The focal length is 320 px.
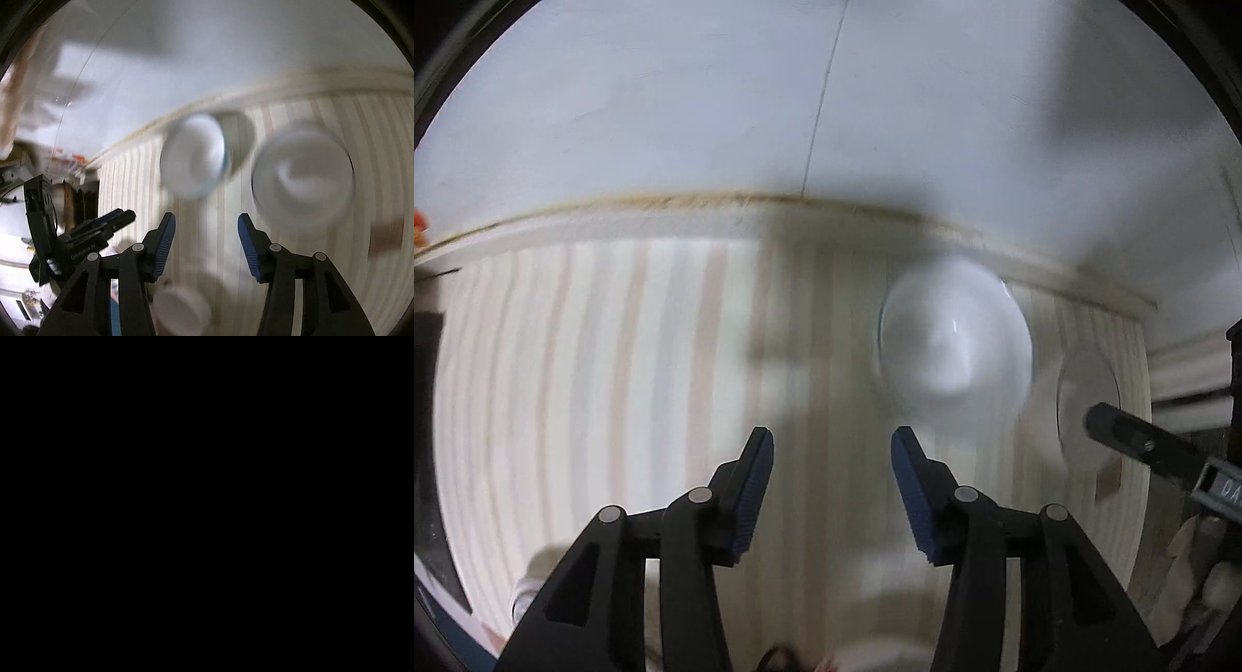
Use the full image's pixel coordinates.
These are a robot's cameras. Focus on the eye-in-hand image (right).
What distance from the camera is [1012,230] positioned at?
0.208 meters

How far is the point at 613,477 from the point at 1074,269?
0.432 meters

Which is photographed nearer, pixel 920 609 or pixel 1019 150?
pixel 1019 150

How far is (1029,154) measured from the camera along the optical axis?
12.9 centimetres

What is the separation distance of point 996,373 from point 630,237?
30.1 centimetres

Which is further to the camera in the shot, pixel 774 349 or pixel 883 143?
pixel 774 349

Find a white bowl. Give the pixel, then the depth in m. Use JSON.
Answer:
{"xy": [951, 342], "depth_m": 0.233}

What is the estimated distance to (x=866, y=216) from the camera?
19.9 centimetres

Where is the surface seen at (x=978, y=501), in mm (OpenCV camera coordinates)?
(39, 40, 71)

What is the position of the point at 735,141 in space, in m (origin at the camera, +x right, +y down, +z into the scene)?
(-0.050, -0.113, 0.138)

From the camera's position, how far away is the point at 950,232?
213 mm

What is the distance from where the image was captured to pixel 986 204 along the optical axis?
18.3 centimetres

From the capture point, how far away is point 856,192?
7.27 inches

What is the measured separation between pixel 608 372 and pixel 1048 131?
30.6cm

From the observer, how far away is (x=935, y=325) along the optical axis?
0.233 meters

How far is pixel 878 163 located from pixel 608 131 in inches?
6.16

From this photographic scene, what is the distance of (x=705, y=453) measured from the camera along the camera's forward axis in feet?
0.602

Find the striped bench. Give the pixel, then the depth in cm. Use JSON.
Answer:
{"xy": [621, 362], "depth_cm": 18.4}

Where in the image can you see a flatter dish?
[1087, 393]

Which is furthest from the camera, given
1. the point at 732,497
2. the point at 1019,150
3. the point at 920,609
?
the point at 920,609
